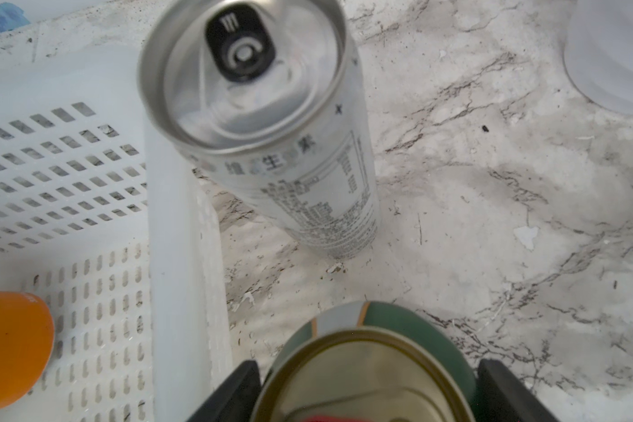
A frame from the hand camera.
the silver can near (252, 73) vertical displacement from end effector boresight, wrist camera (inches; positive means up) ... +3.2
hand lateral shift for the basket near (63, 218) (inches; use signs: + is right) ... -7.8
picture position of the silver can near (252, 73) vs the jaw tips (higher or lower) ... higher
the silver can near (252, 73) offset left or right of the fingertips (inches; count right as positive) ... -1.1
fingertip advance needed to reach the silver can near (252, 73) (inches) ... 0.8
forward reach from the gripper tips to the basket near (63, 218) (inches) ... 4.4
